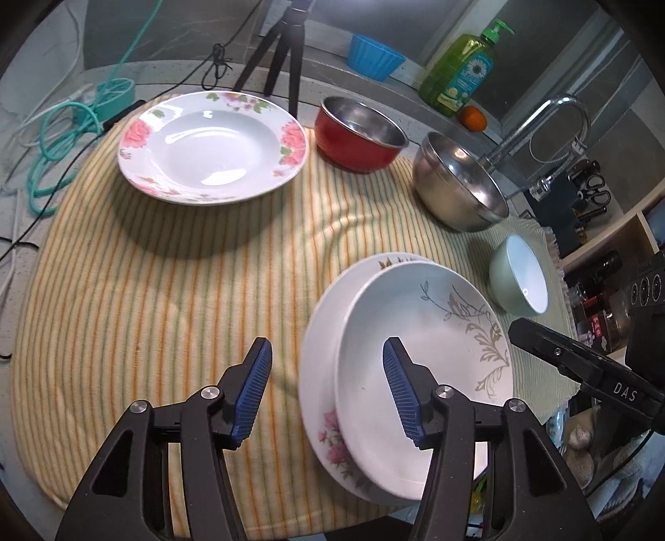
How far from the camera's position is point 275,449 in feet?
0.435

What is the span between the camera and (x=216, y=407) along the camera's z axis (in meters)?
0.070

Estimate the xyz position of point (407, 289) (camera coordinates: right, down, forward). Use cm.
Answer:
(6.3, 1.0, 19.5)

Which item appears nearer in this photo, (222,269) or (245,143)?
(222,269)

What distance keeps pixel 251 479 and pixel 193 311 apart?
0.117 metres

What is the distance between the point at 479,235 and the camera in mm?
337

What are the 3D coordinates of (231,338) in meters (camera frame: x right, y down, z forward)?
(-0.063, 0.040, 0.154)

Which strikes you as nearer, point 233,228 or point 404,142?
point 233,228

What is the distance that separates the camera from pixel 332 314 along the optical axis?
0.526 feet

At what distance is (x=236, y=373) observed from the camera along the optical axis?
87 mm

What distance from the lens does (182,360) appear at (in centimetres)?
13.6

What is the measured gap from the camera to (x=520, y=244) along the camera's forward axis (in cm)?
27.5

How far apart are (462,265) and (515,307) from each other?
0.277ft

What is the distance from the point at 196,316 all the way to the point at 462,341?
219 millimetres

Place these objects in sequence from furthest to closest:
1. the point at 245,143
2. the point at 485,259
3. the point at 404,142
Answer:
the point at 485,259 > the point at 404,142 > the point at 245,143

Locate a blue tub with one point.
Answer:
(374, 56)

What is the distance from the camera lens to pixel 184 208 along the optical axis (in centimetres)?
17.6

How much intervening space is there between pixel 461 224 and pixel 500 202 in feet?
0.309

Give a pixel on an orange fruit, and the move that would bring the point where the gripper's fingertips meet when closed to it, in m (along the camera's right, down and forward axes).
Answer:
[474, 116], offset (0.336, -0.402, 0.303)
